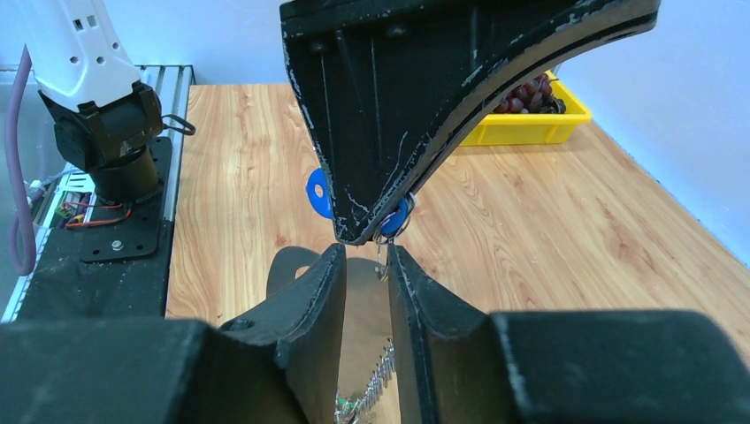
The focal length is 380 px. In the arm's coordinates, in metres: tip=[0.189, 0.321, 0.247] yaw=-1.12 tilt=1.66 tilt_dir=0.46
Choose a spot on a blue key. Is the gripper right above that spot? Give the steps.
Blue key: pixel (395, 217)
Going straight down, the gripper lands at: (356, 255)
Gap right in the image ≈ 0.013 m
Gap up in the image ≈ 0.006 m
Image right, in the arm's axes = (cos(yaw), sin(yaw)) = (cos(-1.12), sin(-1.12)) = (0.436, -0.900)
Image up, in the arm's axes = (-sin(yaw), cos(yaw)) = (0.900, 0.436)
Move = gap right · image right + gap up · image up = 0.013 · (0.436, -0.900) + 0.006 · (0.900, 0.436) = (0.011, -0.009) m
Goal = tip + move = (0.189, 0.321) + (0.011, -0.009) = (0.200, 0.312) m
Length of the move = √(0.011² + (-0.009)²) = 0.014 m
Lined up (within 0.02 m)? 0.014 < 0.02, so yes
